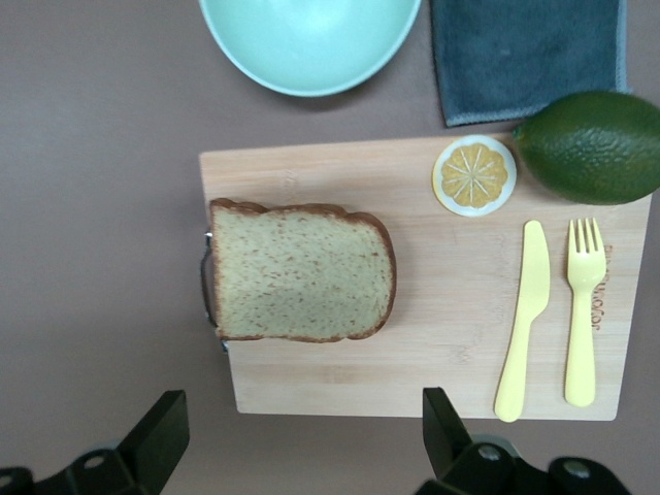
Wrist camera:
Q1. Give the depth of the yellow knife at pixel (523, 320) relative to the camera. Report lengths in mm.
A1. around 312 mm

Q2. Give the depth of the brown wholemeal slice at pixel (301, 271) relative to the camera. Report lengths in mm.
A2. around 311 mm

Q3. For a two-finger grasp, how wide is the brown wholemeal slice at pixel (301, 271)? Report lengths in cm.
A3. around 14.3 cm

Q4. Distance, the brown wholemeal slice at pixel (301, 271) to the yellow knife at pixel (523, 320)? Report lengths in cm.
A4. around 17.8 cm

